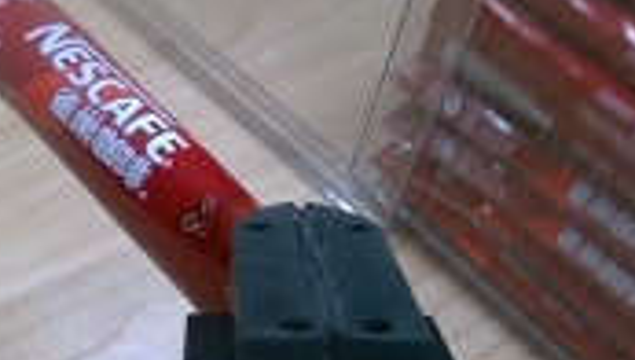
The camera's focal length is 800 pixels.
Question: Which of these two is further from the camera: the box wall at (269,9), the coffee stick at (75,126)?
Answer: box wall

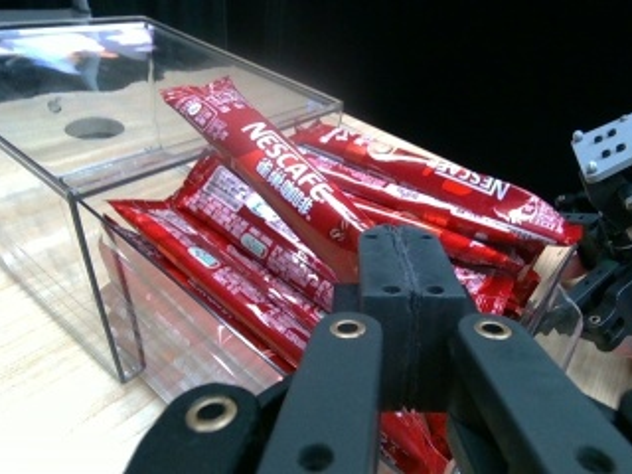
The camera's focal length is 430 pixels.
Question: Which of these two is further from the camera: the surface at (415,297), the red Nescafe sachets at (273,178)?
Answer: red Nescafe sachets at (273,178)

